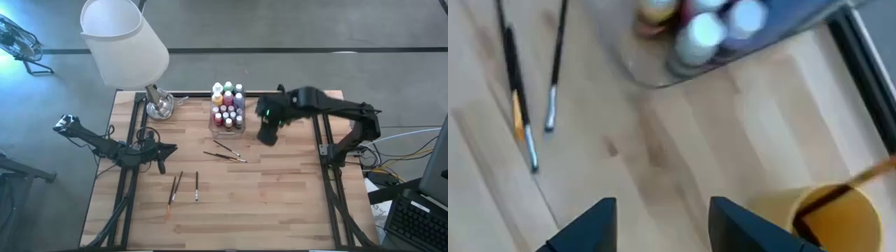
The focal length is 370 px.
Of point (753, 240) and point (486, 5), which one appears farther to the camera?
point (486, 5)

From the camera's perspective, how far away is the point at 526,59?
36.3 cm

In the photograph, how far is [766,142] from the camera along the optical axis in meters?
0.406

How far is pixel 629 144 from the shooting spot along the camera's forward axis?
0.375 metres

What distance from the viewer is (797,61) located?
16.72 inches

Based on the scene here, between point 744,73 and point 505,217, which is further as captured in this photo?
point 744,73

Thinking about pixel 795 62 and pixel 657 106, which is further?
pixel 795 62

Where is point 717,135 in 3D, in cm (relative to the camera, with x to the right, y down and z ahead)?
(4.7, 1.1, 39.6)

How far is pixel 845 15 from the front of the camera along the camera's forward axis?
0.425 m

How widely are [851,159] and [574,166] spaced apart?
0.990 ft

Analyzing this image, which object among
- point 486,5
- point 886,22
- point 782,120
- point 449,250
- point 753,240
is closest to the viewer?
point 753,240

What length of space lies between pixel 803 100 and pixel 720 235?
35.5cm

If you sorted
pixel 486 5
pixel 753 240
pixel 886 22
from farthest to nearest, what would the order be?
1. pixel 886 22
2. pixel 486 5
3. pixel 753 240

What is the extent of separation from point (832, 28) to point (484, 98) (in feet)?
1.247

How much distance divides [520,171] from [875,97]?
15.09 inches

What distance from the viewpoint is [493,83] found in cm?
35.3

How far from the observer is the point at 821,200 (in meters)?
0.333

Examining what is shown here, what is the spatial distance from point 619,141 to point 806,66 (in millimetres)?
223

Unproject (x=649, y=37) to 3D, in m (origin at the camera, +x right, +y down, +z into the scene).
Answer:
(-0.025, -0.091, 0.387)

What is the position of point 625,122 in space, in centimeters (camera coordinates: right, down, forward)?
(-4.9, -0.4, 37.7)

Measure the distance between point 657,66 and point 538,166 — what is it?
0.160 meters

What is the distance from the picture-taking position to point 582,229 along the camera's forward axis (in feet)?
0.260

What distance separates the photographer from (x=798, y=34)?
0.427 meters
